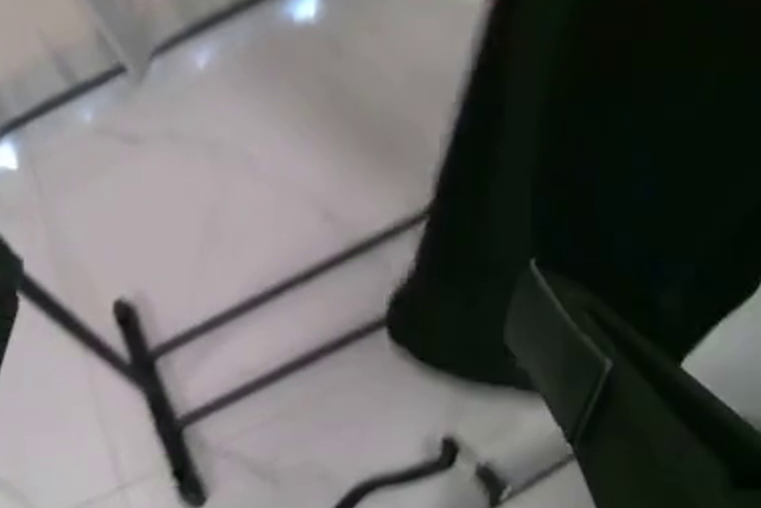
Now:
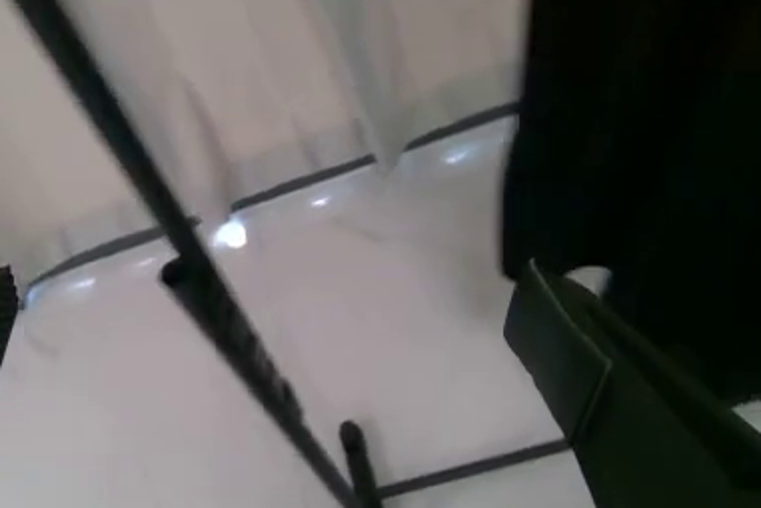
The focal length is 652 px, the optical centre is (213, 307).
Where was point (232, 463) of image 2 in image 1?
[25, 359]
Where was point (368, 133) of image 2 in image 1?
[110, 42]
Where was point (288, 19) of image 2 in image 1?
out of view
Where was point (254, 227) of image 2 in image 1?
[24, 146]
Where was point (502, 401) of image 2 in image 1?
[247, 257]
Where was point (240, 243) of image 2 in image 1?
[14, 164]
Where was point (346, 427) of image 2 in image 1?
[118, 304]
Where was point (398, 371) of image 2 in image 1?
[162, 249]
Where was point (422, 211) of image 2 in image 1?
[172, 108]
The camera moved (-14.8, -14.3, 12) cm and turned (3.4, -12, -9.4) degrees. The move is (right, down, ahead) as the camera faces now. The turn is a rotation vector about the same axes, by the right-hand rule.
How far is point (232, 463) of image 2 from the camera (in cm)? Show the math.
In image 1: (25, 359)
Lens distortion: small
With the camera's turn undone = (25, 359) rotated by (-3.4, 12, 9.4) degrees = (157, 376)
Shift in y = 376 − 463 = -87 px
Pixels from centre = 376 − 307 = 69 px
Depth = (focal length × move down − pixels from centre × move ahead) / shift = (652 × (-14.3) − 69 × 12) / (-87) = (-9323.6 − 828) / (-87) = -10151.6 / (-87) = 116.7 cm
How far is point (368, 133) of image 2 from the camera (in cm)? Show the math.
In image 1: (110, 42)
Lens distortion: small
With the camera's turn undone = (110, 42) rotated by (-3.4, 12, 9.4) degrees = (288, 85)
Shift in x = 288 − 368 = -80 px
Pixels from centre = 288 − 213 = 75 px
Depth = (focal length × move right − pixels from centre × move ahead) / shift = (652 × (-14.8) − 75 × 12) / (-80) = (-9649.6 − 900) / (-80) = -10549.6 / (-80) = 131.9 cm
